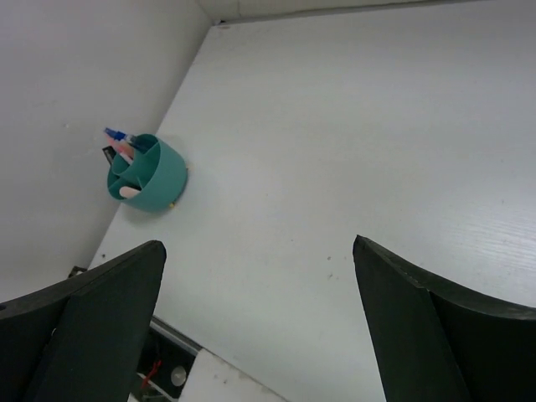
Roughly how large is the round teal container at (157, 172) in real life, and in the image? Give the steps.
Actual size ≈ 14.6 cm
Edges: (114, 157), (182, 191)
Size in the image = √((182 − 114)² + (191 − 157)²) = 76 px
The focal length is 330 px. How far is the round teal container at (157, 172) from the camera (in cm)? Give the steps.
Distance = focal length × actual size / size in the image = 330 × 14.6 / 76 = 63.4 cm
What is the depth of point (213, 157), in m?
0.695
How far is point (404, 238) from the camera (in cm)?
46.4
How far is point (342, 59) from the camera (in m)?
0.636
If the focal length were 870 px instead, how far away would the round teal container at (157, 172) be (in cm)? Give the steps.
Distance = focal length × actual size / size in the image = 870 × 14.6 / 76 = 167.1 cm
